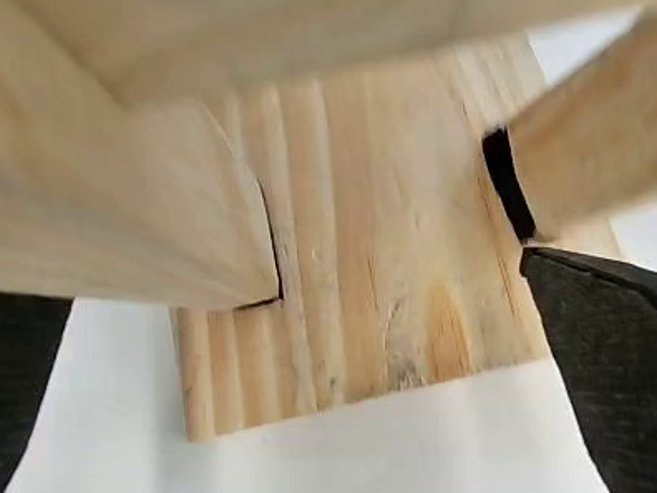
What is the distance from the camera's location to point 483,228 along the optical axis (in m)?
0.168

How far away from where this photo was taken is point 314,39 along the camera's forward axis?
5.8 centimetres

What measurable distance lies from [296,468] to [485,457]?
59mm

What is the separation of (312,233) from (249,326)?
38 millimetres

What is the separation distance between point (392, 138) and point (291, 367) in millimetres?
87

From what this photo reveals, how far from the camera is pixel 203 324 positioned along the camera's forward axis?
0.164 metres

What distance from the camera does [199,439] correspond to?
157mm

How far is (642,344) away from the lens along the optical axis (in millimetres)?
71

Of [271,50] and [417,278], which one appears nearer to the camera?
[271,50]

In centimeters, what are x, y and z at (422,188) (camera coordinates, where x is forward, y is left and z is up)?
(17.1, -3.1, 2.0)

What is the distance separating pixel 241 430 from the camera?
6.23 inches

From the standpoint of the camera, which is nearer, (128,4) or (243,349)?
(128,4)

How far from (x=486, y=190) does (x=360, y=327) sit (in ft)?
0.244

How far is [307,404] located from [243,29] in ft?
0.430

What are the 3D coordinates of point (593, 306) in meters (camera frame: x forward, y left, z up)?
(0.082, -0.042, -0.009)

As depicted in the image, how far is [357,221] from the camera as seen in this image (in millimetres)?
158

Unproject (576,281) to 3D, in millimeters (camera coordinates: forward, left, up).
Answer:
(87, -41, -6)

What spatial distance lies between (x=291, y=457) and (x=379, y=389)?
0.114 ft

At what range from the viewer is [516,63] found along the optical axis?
0.208 meters

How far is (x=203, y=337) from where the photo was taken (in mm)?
163

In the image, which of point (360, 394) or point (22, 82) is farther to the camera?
point (360, 394)
